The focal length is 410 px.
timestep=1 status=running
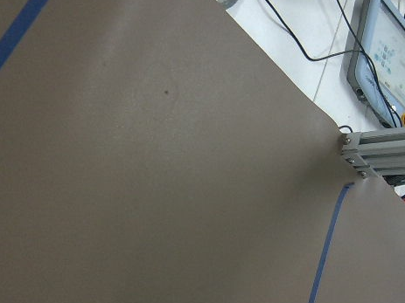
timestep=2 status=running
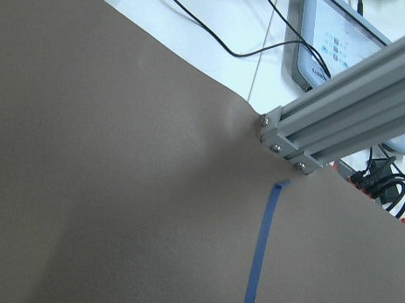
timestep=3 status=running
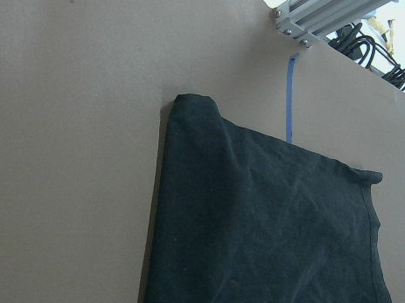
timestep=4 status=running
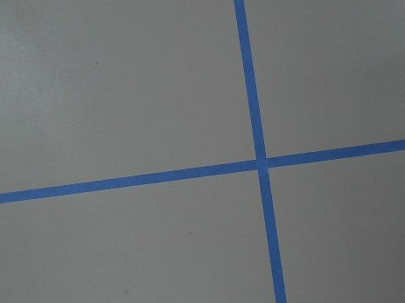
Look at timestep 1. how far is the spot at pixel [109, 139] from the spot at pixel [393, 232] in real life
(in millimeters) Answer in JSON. {"value_mm": 467}
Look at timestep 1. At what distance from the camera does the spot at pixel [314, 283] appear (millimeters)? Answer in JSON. {"value_mm": 465}
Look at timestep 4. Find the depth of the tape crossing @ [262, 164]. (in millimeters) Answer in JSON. {"value_mm": 393}
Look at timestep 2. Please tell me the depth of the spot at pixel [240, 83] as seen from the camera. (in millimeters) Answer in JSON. {"value_mm": 550}
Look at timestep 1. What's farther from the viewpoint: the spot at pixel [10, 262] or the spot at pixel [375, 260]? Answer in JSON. {"value": "spot at pixel [375, 260]"}
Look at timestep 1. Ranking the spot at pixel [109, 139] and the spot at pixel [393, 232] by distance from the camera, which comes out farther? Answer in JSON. {"value": "spot at pixel [393, 232]"}
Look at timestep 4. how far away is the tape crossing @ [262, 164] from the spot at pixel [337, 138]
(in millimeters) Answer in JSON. {"value_mm": 75}
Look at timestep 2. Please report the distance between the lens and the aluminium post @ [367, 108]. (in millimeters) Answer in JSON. {"value_mm": 302}
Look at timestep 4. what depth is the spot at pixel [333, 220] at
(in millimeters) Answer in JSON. {"value_mm": 378}
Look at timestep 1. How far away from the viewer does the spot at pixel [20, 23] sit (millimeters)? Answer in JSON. {"value_mm": 290}
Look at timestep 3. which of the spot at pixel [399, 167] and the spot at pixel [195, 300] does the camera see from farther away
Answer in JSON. {"value": "spot at pixel [399, 167]"}
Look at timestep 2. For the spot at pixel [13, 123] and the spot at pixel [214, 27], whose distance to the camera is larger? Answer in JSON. {"value": "spot at pixel [214, 27]"}
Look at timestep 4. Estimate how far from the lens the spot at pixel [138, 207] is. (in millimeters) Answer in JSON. {"value_mm": 401}
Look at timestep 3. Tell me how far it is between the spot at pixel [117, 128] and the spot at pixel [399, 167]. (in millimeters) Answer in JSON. {"value_mm": 489}
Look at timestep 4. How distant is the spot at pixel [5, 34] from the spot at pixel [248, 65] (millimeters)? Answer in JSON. {"value_mm": 262}
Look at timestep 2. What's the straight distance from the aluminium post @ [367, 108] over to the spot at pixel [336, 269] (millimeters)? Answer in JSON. {"value_mm": 164}
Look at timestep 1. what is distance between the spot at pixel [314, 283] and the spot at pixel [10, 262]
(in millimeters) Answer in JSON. {"value_mm": 333}
